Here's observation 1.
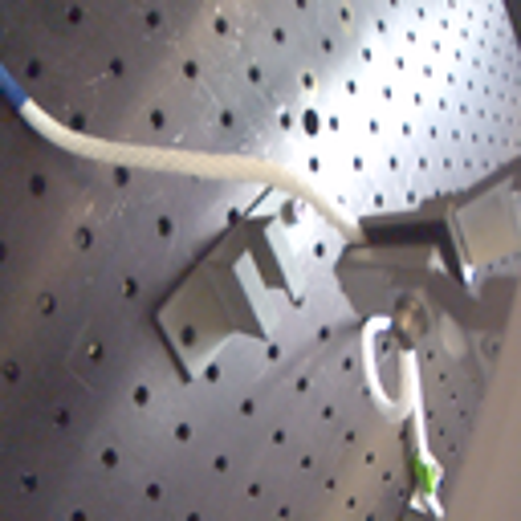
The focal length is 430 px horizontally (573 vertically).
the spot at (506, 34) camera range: 384 mm
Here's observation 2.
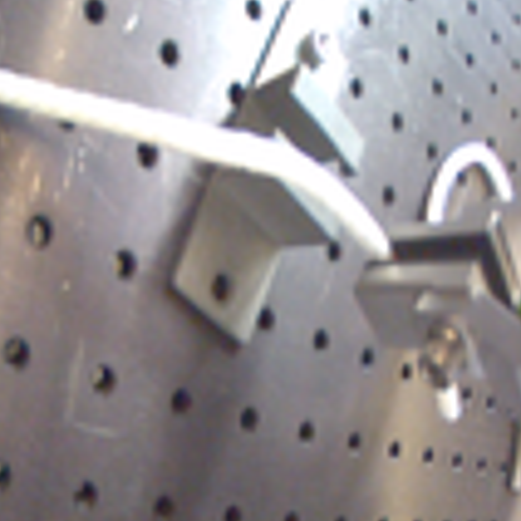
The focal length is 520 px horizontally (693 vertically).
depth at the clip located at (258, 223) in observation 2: 158 mm
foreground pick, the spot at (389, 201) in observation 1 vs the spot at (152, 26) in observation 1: The spot at (152, 26) in observation 1
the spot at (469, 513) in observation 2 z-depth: 236 mm
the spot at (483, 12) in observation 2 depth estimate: 253 mm
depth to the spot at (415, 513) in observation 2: 209 mm
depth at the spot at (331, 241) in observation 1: 233 mm
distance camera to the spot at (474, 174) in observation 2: 240 mm
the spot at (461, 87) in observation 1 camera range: 319 mm
